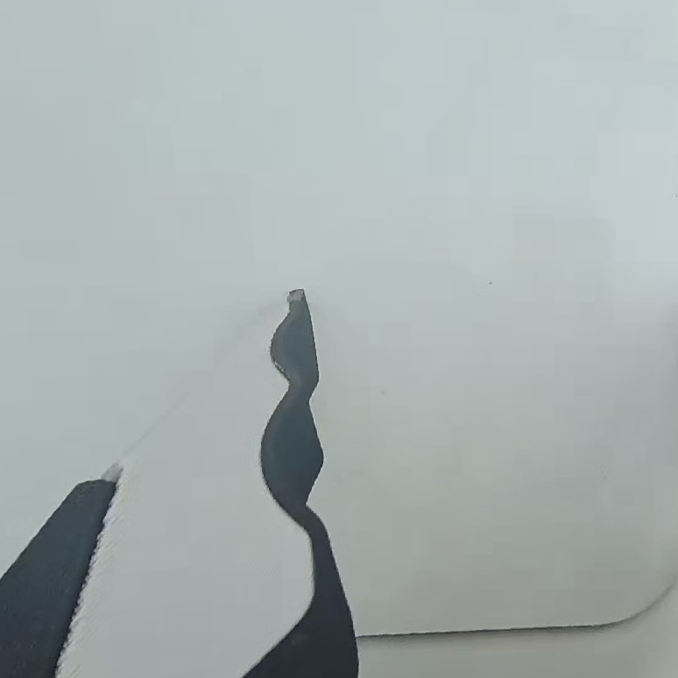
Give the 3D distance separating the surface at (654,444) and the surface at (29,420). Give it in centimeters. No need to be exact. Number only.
14
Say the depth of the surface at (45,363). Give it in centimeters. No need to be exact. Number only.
18
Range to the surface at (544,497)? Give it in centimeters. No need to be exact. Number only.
15
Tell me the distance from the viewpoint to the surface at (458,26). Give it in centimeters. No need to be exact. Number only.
14
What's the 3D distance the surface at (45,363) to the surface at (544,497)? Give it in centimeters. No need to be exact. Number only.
11
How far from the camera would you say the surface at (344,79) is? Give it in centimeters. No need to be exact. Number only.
15
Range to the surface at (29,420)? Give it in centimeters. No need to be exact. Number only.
18
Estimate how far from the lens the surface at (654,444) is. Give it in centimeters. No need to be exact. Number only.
14
